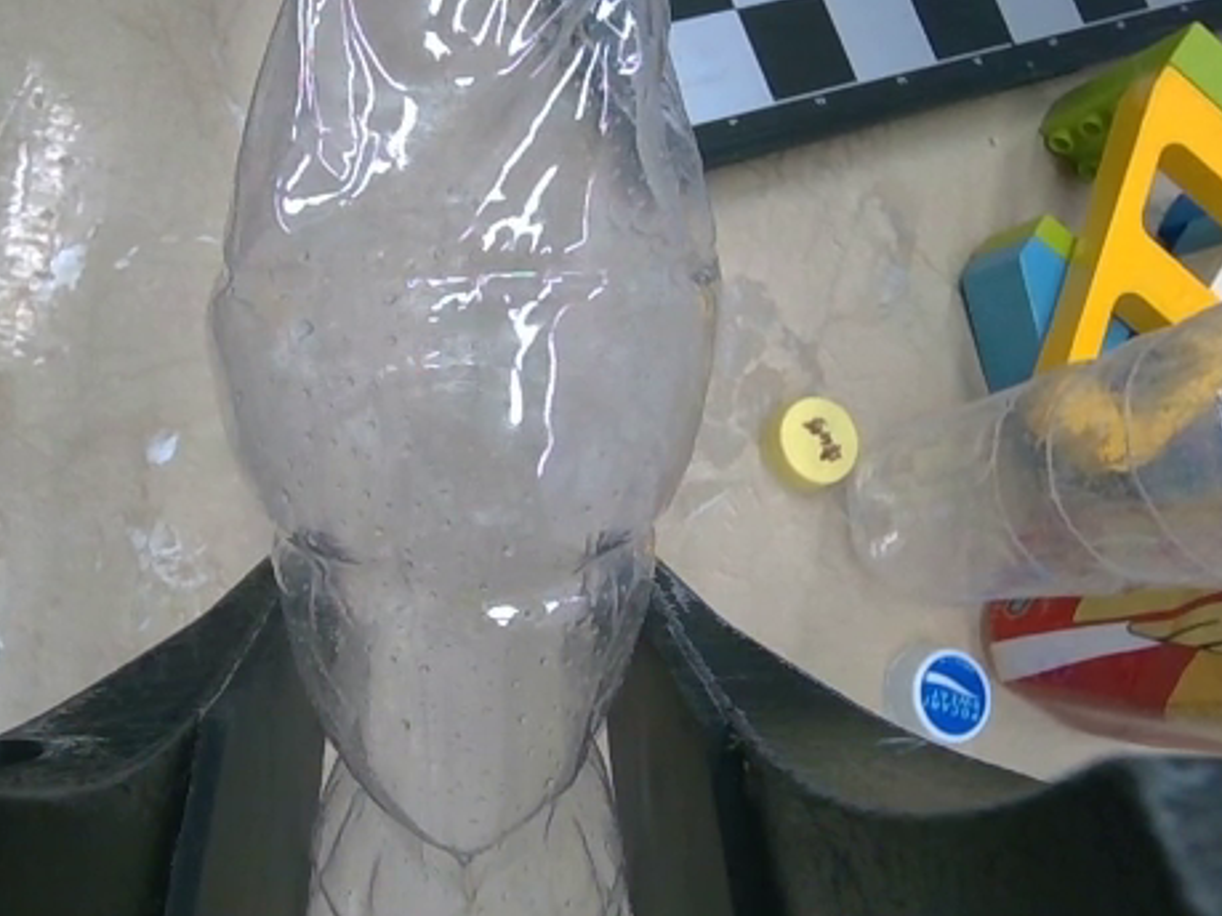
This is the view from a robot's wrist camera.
If someone wrongly assumed the bottle at (467,299) and the yellow cap at (815,438) were equally far from the camera, would they underestimate or overestimate how big the bottle at (467,299) is compared with the yellow cap at (815,438)? Answer: overestimate
Counting the bottle at (467,299) and the yellow cap at (815,438), how many lie further right in the image than the yellow cap at (815,438): none or one? Answer: none
A vertical line starts at the photo's centre and slides sideways. To reach a side edge without ever crossing the yellow cap at (815,438), which way should it slide, right or left? Answer: left
If rows were numbered upward starting from the bottom edge, which of the yellow cap at (815,438) or the bottle at (467,299) would be in a lower-numbered row? Answer: the yellow cap
Measuring distance in pixels from the image's bottom edge, which of the yellow cap at (815,438) or the bottle at (467,299) is closer? Answer: the yellow cap
If you ran a tape measure from the lens to each object, which of the yellow cap at (815,438) or the bottle at (467,299) would give the larger reading? Answer: the yellow cap
